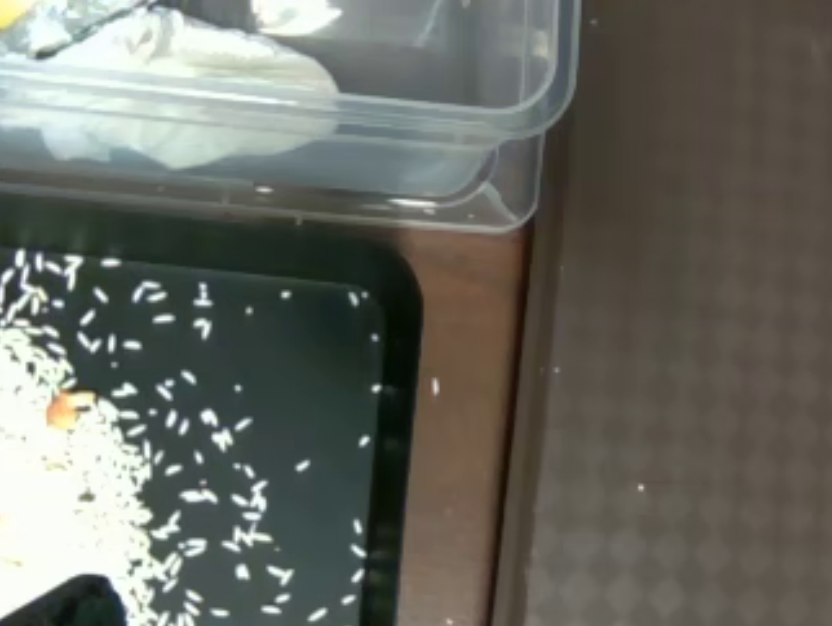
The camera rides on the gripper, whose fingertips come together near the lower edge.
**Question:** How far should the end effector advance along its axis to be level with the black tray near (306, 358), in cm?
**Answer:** 20.4 cm

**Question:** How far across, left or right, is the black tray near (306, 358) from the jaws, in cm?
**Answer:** 6.7 cm left

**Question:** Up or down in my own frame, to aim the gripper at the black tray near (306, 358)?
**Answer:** down

